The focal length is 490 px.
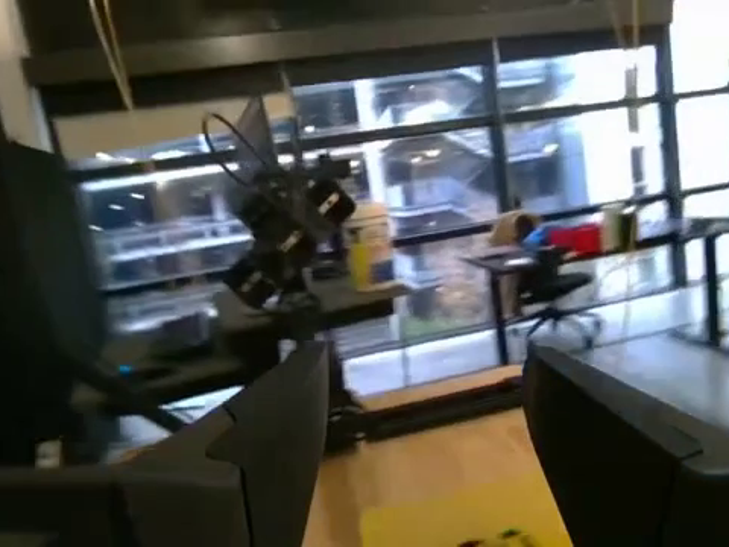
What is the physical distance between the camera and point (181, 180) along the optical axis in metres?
3.437

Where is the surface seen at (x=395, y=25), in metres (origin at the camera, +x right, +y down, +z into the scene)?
(0.224, -1.767, 3.490)

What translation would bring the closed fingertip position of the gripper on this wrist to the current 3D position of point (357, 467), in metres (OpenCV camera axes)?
(-0.024, 0.256, 0.590)

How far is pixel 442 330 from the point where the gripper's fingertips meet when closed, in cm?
371.2

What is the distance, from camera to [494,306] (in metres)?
2.931

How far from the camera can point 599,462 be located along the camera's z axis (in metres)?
0.073

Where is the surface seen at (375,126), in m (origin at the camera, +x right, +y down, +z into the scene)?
(0.087, -1.070, 3.601)

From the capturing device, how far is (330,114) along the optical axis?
3550 mm

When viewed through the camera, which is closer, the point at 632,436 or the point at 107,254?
the point at 632,436

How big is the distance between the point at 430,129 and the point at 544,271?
1594 millimetres

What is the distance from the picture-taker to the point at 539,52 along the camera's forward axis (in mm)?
3715

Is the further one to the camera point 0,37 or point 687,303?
point 687,303

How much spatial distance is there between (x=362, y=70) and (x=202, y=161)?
130.0 cm

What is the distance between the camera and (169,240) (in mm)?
3463

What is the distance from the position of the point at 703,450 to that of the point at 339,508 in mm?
615

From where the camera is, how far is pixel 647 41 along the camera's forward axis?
3824 millimetres

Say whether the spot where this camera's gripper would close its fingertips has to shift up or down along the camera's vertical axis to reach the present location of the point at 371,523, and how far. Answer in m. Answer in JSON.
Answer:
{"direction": "down", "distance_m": 0.224}

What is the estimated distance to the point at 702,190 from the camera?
4.032 m

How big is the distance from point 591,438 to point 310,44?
372.3 cm

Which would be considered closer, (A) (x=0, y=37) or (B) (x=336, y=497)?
(B) (x=336, y=497)

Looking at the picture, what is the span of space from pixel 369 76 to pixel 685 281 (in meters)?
2.964

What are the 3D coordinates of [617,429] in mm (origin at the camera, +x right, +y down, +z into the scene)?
(36, 22, 68)

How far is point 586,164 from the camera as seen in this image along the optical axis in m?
3.857

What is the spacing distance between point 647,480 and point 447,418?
0.757m

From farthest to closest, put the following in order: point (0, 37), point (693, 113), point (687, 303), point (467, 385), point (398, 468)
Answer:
point (693, 113) → point (687, 303) → point (0, 37) → point (467, 385) → point (398, 468)

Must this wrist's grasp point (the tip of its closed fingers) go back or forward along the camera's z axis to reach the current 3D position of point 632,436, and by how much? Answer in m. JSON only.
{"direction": "back", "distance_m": 0.044}

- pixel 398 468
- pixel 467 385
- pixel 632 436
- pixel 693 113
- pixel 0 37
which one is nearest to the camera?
pixel 632 436
